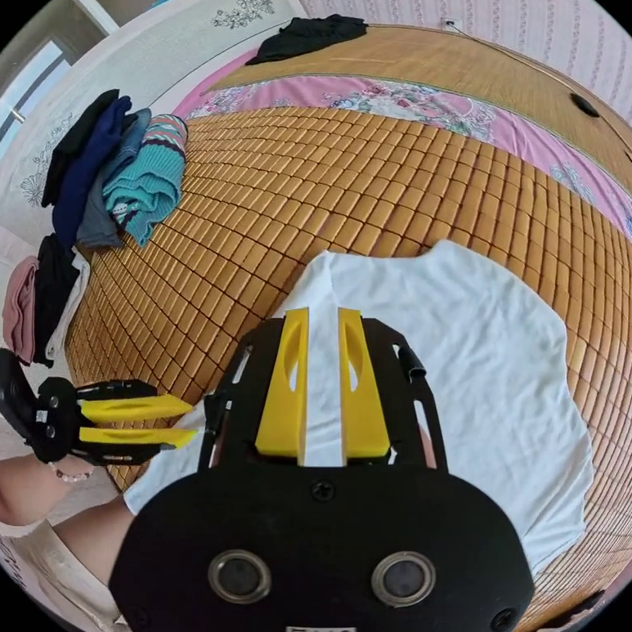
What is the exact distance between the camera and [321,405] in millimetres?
212

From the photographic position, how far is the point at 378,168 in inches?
10.47

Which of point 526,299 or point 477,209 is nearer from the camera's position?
point 526,299

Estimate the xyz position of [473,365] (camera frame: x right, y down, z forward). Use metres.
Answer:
(0.147, 0.048, 0.181)

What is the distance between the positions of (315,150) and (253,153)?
0.391 feet

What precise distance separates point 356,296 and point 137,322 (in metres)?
0.351

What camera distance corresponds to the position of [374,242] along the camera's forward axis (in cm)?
24.0

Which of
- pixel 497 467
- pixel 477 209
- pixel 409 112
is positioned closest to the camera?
pixel 497 467

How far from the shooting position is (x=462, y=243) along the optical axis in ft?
0.690

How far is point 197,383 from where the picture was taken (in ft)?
0.839

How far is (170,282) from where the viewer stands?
0.309 meters

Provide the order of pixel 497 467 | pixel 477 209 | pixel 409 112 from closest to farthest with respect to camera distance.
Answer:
pixel 497 467 → pixel 477 209 → pixel 409 112

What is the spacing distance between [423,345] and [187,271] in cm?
32.1

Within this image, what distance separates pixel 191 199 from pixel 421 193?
0.377 meters

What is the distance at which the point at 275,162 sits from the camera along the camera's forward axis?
31.7 cm

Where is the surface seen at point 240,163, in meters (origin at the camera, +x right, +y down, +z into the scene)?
(-0.135, -0.268, 0.340)

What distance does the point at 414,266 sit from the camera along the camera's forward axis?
0.214 meters

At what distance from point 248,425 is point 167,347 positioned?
288 mm

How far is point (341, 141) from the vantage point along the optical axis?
297 mm

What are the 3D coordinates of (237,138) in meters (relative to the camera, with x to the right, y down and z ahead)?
(-0.168, -0.368, 0.378)

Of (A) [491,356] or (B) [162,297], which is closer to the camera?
(A) [491,356]

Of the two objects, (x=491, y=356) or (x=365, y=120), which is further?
(x=365, y=120)

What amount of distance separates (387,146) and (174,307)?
15.34 inches
